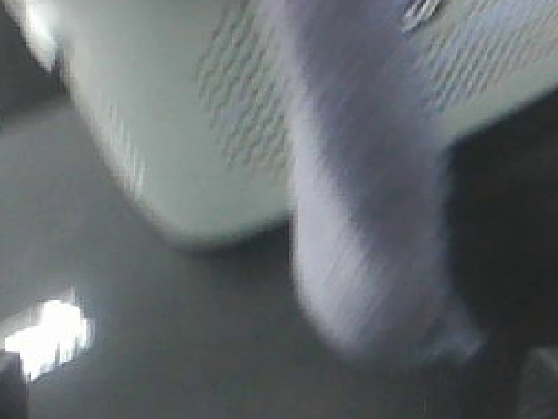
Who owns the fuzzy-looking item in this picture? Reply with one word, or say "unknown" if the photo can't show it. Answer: Unknown
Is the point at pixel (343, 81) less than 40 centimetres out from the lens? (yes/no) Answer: yes
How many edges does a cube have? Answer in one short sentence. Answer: A cube has twelve edges.
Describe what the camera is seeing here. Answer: A blurry, close view shows a soft-looking, pale purple-grey item hanging over a pale greenish object with a wavy textured pattern. Below them is a dark grey surface with a bright white glare at the lower left.
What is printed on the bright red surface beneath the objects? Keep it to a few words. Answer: The surface is dark grey, not red.
